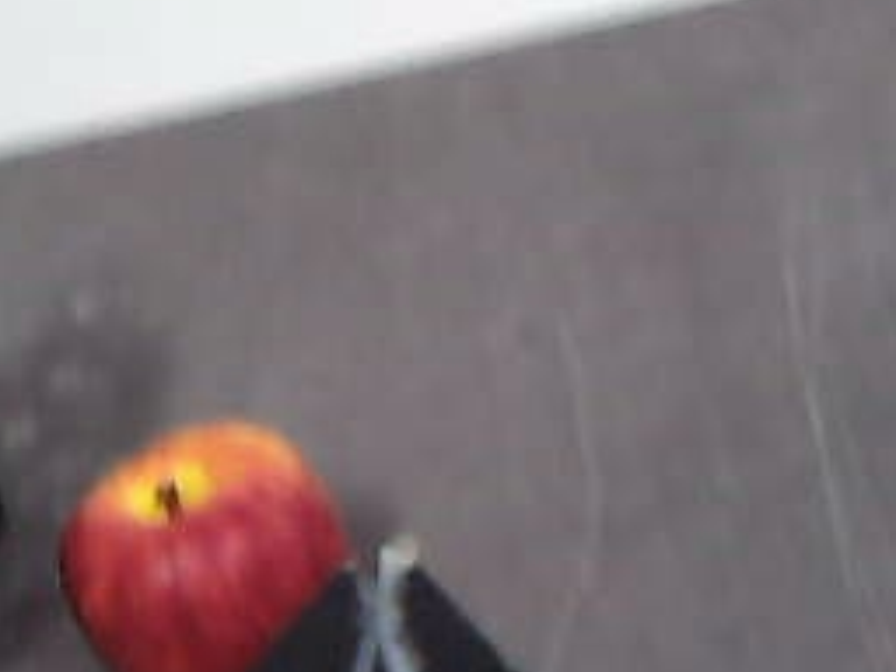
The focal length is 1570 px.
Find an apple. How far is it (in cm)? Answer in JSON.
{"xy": [197, 551], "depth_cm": 39.5}
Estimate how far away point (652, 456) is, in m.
0.486
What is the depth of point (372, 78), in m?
0.793
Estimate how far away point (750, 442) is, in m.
0.480
